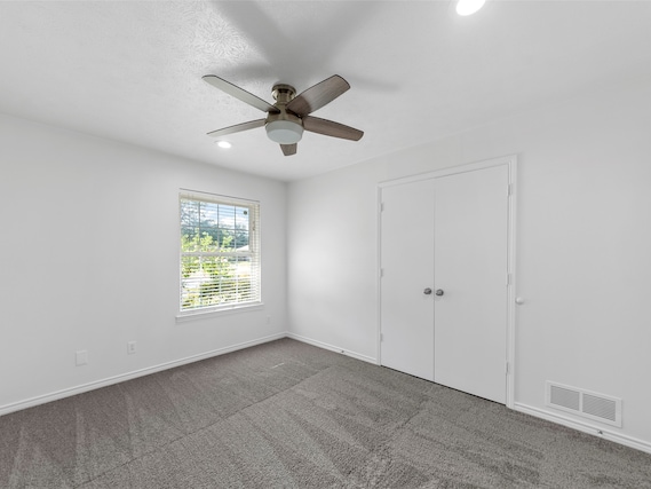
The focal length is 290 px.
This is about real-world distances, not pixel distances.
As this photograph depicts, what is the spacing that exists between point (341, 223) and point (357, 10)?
2.65 metres

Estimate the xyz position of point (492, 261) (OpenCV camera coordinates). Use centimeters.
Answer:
(149, 15, 264)

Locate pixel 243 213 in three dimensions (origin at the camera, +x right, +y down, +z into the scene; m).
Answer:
(-1.20, -0.45, 4.19)

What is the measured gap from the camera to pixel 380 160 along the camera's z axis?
3.51 meters

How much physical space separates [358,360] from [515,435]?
1794mm

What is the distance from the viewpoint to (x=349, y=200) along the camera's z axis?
12.6 ft

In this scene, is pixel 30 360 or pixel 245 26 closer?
pixel 245 26

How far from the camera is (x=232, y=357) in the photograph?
12.2ft

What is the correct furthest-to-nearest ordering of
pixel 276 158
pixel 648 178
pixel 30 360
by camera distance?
1. pixel 276 158
2. pixel 30 360
3. pixel 648 178

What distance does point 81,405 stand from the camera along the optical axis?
2.50 m

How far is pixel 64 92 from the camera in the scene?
6.80 feet

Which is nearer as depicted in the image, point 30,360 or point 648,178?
point 648,178

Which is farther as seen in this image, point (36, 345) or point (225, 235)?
point (225, 235)

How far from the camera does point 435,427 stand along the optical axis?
2.25m

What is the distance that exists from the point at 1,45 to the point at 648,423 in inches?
181

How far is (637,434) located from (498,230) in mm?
1638

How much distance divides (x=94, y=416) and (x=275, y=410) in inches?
58.1

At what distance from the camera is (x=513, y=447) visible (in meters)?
2.03

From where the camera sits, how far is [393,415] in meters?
2.42

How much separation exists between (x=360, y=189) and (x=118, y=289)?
295cm

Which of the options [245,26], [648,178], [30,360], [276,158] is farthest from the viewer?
[276,158]

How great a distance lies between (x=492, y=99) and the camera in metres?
2.25

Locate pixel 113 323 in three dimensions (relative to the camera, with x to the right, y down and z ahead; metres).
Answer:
(-2.19, 0.82, 2.96)
